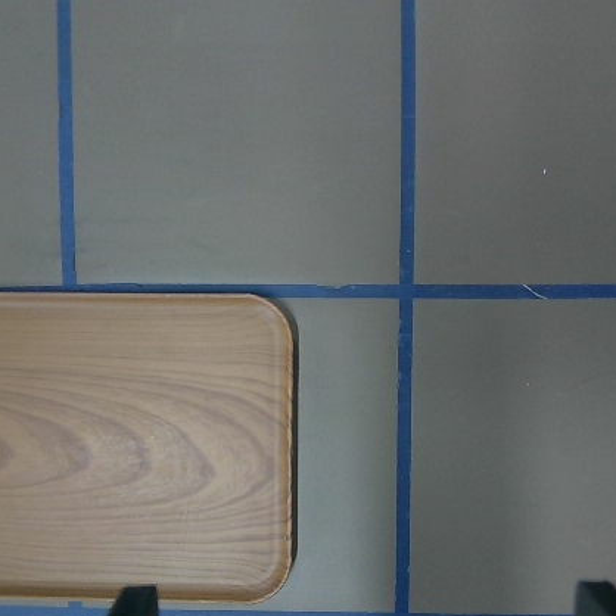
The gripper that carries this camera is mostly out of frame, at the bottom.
**Does the tray seen at (74, 445) lie on the left-hand or right-hand side of the gripper?**
Left

**How far should the end effector advance along its axis to be level with the tray seen at (74, 445)? Use cm.**
Approximately 33.8 centimetres

